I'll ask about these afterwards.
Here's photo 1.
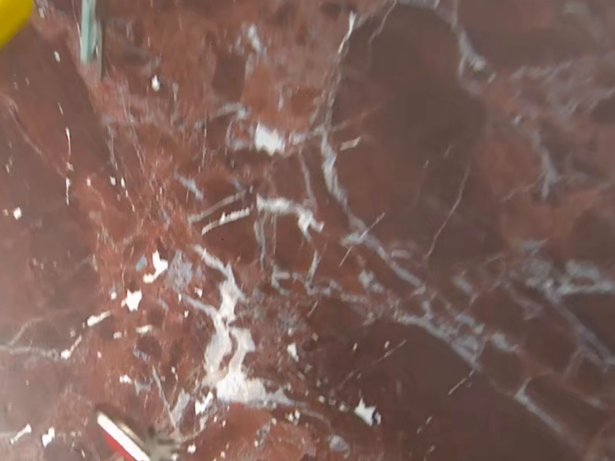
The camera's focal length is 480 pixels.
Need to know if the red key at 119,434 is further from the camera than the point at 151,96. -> No.
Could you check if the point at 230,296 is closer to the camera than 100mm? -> No.
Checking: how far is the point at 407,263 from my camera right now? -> Approximately 321mm.
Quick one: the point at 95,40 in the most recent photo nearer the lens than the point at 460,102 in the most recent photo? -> Yes.
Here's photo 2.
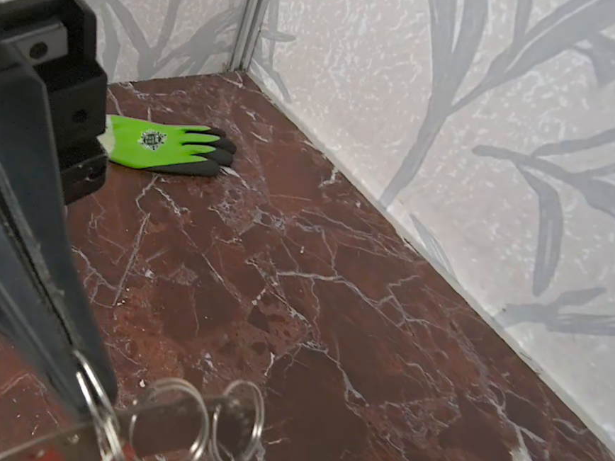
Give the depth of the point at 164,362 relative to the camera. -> Approximately 450mm.
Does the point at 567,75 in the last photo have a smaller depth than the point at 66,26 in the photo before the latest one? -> No.
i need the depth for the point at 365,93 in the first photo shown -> Approximately 333mm.
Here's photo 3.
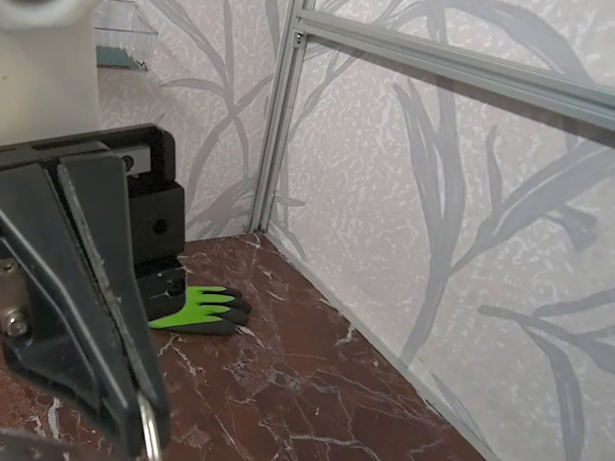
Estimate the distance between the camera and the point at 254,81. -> Approximately 901mm.
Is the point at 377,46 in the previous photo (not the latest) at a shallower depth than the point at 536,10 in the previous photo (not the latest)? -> No.
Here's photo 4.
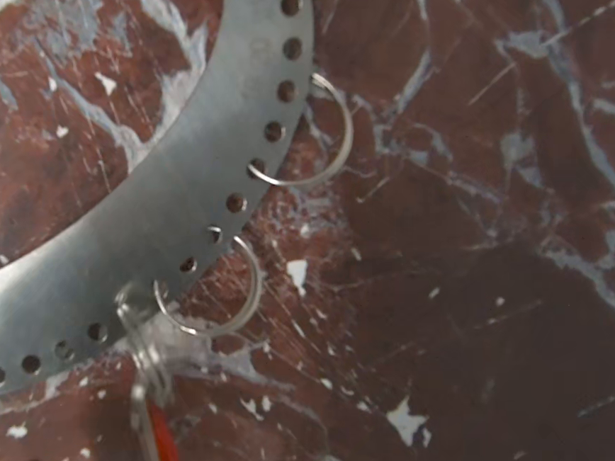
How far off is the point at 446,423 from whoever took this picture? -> Approximately 147mm.
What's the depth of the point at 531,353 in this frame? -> Approximately 153mm.
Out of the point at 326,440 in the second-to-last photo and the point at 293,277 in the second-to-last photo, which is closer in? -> The point at 326,440 in the second-to-last photo.
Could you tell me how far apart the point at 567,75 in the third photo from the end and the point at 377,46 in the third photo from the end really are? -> Approximately 236mm.
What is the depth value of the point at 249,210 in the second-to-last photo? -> Approximately 1030mm.
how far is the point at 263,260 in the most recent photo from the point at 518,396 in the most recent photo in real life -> Approximately 81mm.
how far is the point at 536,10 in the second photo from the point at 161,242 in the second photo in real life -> Approximately 465mm.
